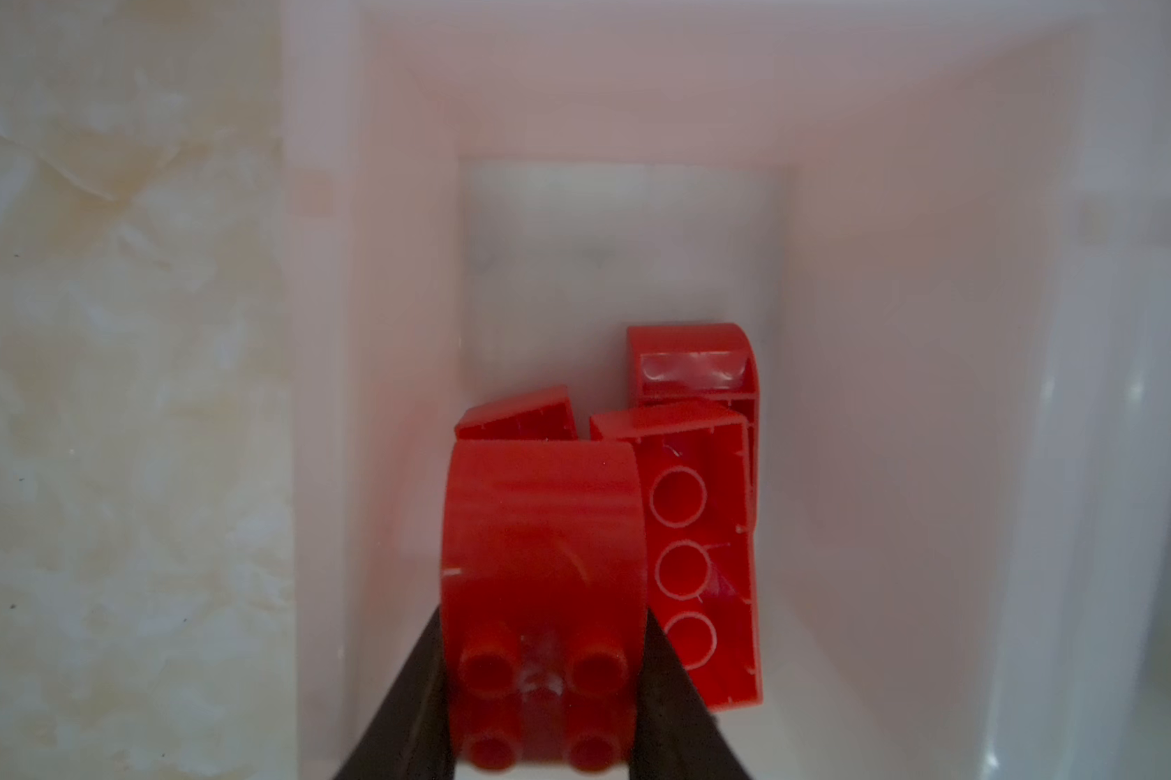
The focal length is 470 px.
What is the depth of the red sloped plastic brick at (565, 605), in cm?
6.9
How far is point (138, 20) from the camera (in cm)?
14.1
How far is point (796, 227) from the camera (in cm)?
13.4
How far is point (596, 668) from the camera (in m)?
0.071
